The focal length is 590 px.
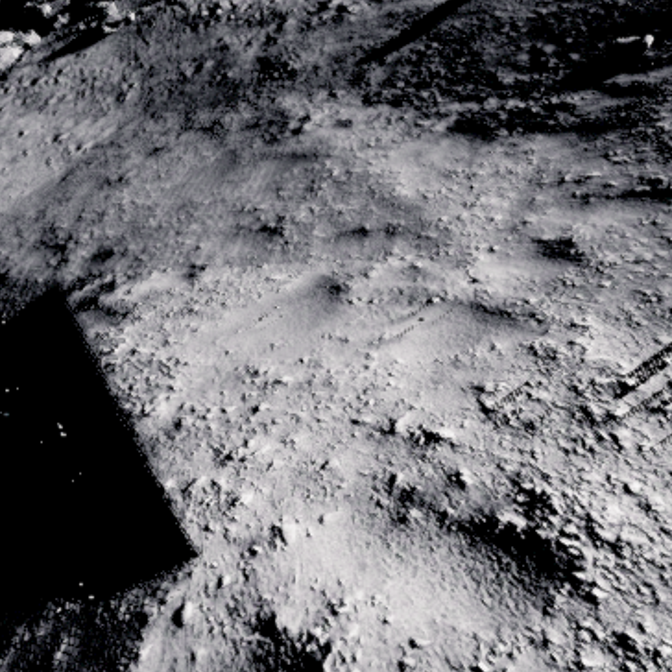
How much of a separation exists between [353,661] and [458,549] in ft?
2.04

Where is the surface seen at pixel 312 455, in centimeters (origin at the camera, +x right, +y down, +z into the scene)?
(-12, 63, 303)

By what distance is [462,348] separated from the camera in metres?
3.81

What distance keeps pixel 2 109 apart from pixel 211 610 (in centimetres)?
1818

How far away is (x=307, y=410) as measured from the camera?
3474mm

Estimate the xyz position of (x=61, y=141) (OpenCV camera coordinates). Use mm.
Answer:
(-6054, -4153, 14411)

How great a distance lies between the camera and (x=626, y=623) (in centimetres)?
181

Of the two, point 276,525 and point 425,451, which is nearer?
point 276,525

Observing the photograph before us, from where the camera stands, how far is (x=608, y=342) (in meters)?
3.53

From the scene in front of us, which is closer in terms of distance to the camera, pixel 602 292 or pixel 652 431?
pixel 652 431

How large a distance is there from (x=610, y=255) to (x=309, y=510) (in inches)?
127

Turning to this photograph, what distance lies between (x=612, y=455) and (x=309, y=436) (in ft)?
5.03

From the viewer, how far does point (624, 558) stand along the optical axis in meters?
2.05

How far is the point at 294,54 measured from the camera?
14422 millimetres

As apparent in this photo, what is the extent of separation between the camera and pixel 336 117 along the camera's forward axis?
1035 cm

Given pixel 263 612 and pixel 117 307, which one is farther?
pixel 117 307

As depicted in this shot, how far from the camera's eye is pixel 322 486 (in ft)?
9.11

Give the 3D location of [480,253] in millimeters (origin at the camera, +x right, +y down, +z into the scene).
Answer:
(1286, -678, 5338)

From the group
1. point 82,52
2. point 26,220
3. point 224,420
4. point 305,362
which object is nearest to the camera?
point 224,420

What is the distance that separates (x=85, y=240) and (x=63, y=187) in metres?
3.20

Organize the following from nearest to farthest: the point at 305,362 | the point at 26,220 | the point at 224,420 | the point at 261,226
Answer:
the point at 224,420 < the point at 305,362 < the point at 261,226 < the point at 26,220

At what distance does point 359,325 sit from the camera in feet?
14.7

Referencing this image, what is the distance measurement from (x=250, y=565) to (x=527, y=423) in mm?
1540
